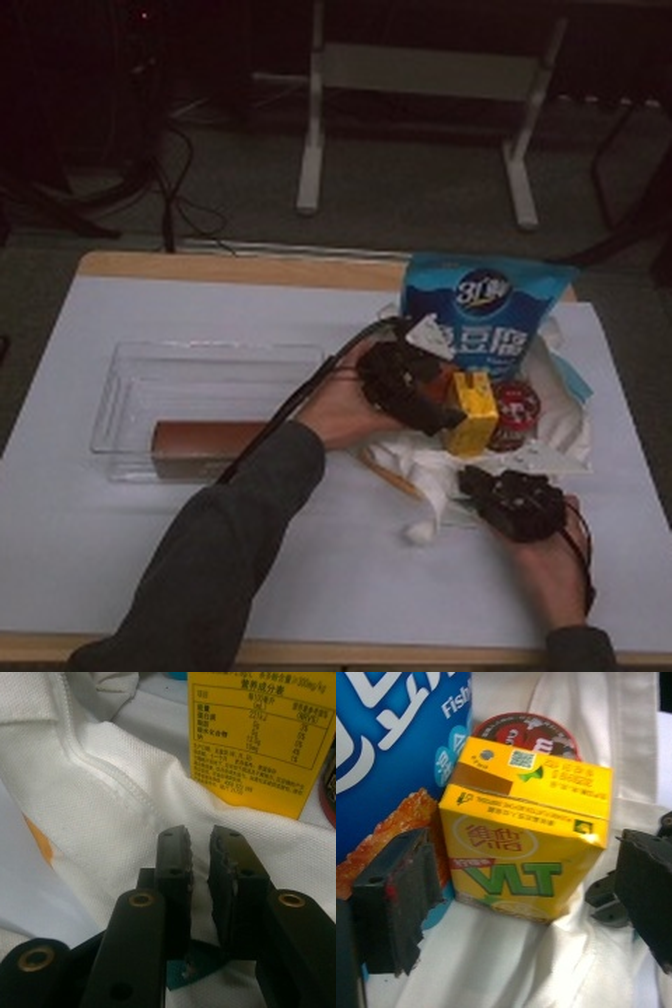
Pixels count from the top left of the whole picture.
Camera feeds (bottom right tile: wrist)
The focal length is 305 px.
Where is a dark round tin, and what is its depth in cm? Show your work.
Position in the image: (525, 728)
Opposite edges: (484, 721), (574, 741)
Size in pixels = sqrt((574 - 484)^2 + (741 - 721)^2) = 92 px
True size: about 5.7 cm
Depth = focal length * true size / size in pixels = 305 * 5.7 / 92 = 18.9 cm
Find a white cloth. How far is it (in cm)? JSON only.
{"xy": [509, 966], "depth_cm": 18.5}
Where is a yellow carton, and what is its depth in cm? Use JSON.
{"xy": [525, 831], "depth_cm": 11.2}
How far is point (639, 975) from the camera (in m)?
0.19
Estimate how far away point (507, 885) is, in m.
0.16
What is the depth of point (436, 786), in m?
0.13
